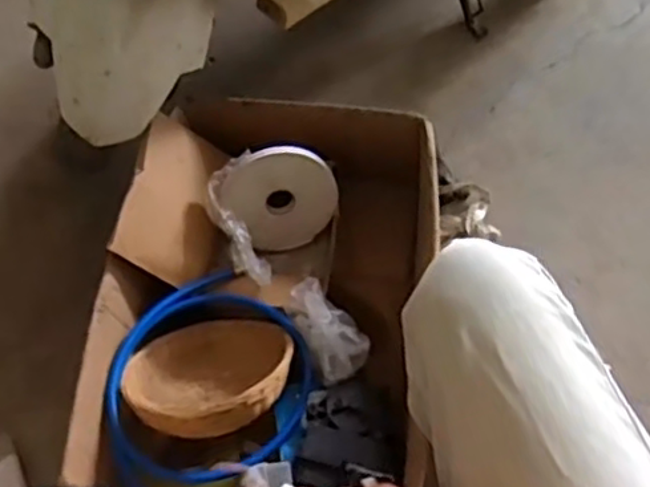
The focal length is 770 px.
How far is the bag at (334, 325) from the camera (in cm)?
96.2
